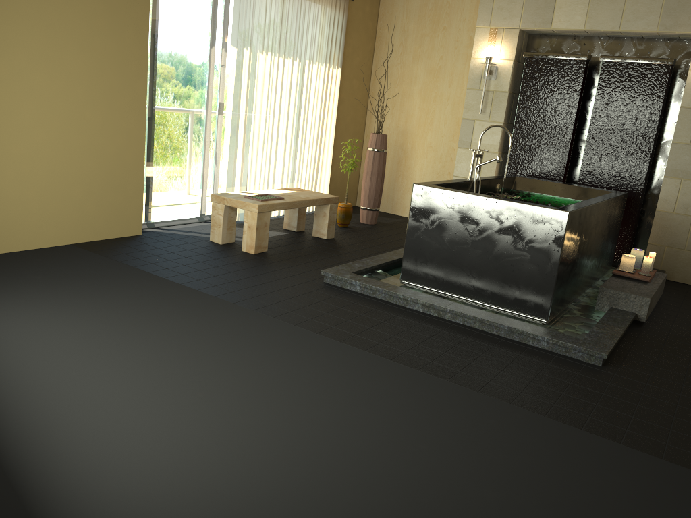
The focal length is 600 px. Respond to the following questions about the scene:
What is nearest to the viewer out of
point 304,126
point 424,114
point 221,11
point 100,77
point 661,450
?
point 661,450

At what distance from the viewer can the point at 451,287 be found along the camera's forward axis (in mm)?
4093

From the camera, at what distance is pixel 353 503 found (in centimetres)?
189

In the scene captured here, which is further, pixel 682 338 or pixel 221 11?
pixel 221 11

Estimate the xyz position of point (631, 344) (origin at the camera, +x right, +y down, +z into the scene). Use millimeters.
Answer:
(1747, 577, 3657)

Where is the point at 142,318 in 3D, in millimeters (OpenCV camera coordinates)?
(-1079, 366, 3185)

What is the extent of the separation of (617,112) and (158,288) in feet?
14.4

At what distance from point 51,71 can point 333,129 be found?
3355 millimetres

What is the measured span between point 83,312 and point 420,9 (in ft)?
17.3

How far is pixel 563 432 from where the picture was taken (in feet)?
8.18

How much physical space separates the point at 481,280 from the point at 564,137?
2604 mm

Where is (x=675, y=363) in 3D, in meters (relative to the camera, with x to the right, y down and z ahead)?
(1.89, 0.65, 3.43)

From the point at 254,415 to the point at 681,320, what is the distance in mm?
3366

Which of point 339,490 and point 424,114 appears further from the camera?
point 424,114

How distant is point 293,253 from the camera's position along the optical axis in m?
4.92

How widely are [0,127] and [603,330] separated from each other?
13.1ft

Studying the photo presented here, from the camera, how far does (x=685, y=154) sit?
5289mm

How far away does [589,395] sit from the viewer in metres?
2.87

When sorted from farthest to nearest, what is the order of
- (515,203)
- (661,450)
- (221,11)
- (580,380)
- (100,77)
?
(221,11) > (100,77) > (515,203) > (580,380) > (661,450)

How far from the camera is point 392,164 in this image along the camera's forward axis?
729cm

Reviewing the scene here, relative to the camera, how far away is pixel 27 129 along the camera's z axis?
398 centimetres

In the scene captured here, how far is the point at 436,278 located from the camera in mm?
4147

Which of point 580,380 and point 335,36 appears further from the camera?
point 335,36
